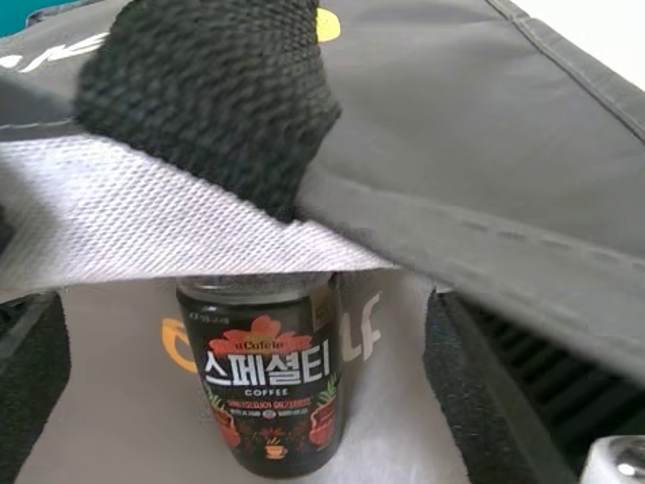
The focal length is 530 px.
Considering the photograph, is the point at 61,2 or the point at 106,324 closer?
the point at 106,324

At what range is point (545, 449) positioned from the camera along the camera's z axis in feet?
0.230

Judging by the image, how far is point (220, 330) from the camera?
213 mm

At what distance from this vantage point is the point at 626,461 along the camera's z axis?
6.2 cm

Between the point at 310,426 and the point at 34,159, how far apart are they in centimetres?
19.7

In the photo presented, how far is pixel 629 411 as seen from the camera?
0.247 ft

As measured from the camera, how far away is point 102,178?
92 mm

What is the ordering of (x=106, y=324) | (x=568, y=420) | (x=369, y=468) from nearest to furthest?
1. (x=568, y=420)
2. (x=369, y=468)
3. (x=106, y=324)

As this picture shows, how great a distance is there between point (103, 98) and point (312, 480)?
0.834ft

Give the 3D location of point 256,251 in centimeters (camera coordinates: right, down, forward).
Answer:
(-1.3, 0.2, 10.4)

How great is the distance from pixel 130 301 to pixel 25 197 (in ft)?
0.855

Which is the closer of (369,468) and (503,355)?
(503,355)

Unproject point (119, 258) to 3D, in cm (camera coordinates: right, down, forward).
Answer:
(-4.0, 0.3, 10.1)

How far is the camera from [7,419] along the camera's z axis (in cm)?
8.4

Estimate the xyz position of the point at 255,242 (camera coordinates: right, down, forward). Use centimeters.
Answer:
(-1.3, 0.0, 10.3)

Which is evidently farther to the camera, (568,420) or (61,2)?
(61,2)

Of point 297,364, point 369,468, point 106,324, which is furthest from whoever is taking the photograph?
point 106,324

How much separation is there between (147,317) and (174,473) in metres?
0.100

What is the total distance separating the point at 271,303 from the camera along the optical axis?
0.205m

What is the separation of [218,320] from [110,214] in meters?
0.120

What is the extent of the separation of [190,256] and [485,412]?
60 millimetres

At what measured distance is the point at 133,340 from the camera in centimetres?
32.1

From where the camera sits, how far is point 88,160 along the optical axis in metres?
0.090
